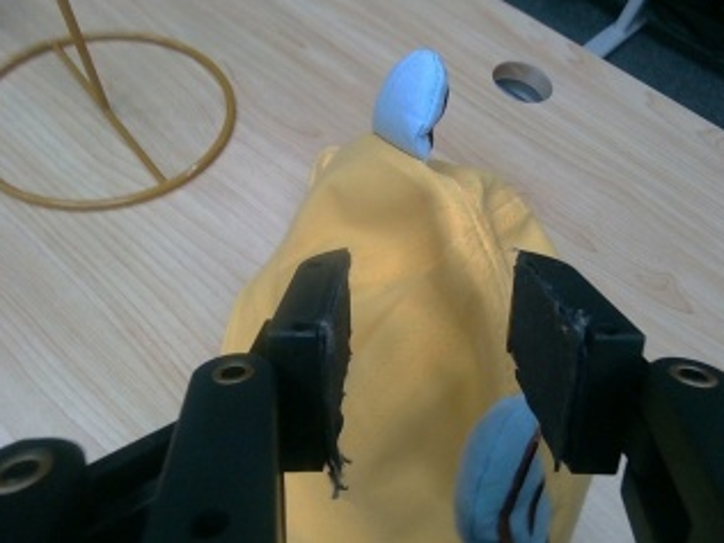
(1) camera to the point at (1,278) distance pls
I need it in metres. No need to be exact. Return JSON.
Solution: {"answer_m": 0.26}
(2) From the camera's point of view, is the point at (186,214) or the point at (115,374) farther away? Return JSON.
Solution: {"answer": "point at (186,214)"}
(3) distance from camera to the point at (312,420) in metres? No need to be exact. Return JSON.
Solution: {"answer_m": 0.08}
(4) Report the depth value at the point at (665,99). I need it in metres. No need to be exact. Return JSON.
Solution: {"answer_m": 0.41}
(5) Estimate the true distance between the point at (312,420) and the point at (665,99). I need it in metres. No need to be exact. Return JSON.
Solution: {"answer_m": 0.45}
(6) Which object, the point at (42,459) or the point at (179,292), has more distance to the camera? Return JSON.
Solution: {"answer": "point at (179,292)"}
